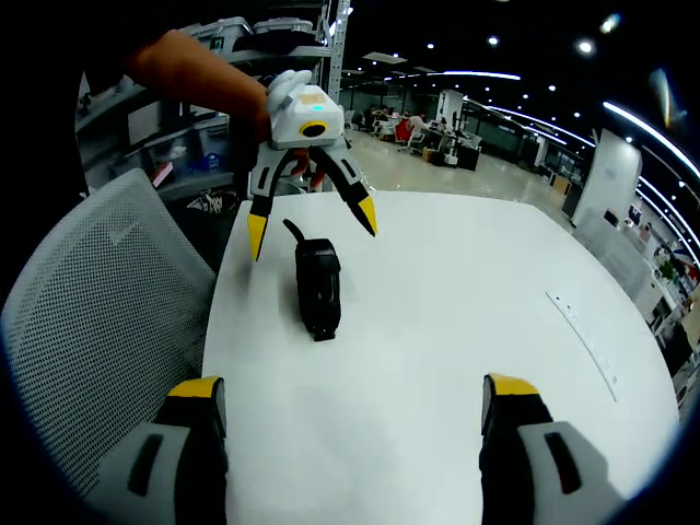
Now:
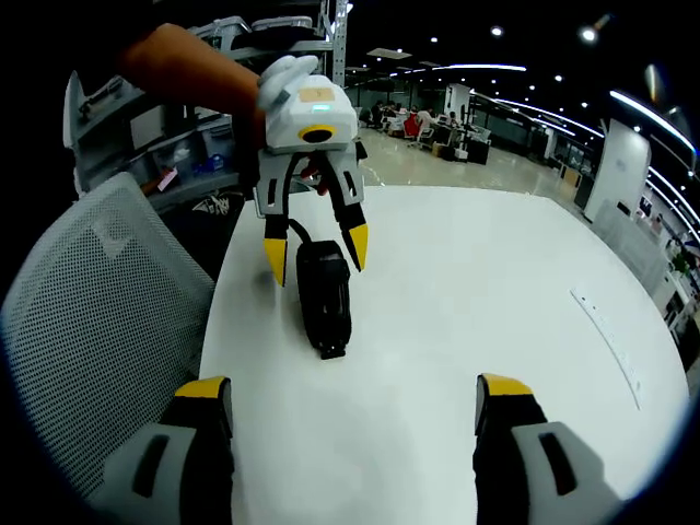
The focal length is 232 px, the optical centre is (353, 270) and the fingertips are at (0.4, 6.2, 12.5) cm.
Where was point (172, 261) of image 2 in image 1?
[178, 254]
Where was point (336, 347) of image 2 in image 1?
[327, 330]
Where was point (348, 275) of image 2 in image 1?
[339, 268]
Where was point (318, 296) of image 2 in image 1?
[314, 284]
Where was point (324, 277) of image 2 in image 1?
[319, 267]
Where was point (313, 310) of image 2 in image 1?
[308, 296]
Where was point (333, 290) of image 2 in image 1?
[326, 279]
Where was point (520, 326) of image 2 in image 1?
[498, 324]
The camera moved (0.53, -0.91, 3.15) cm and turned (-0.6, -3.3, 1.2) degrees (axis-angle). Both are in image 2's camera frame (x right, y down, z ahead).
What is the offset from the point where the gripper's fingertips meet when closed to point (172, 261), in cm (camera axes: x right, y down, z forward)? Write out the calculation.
Match in image 1: (178, 254)
Lens distortion: too large to triangulate
Depth by eye ≈ 22.2 cm
Right of the camera ≈ -22.5 cm
Down from the camera ≈ -1.1 cm
Offset = (right, down, depth) − fingertips = (-22.5, -1.1, 22.2) − (0.4, 6.2, 12.5) = (-22.9, -7.3, 9.7) cm
Between the fingers? no
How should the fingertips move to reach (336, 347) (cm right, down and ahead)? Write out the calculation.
Match in image 1: (327, 330)
Lens distortion: too large to triangulate
Depth by eye ≈ 20.4 cm
Right of the camera ≈ -1.6 cm
Down from the camera ≈ 7.1 cm
Offset = (right, down, depth) − fingertips = (-1.6, 7.1, 20.4) − (0.4, 6.2, 12.5) = (-2.0, 0.9, 7.9) cm
Between the fingers? no
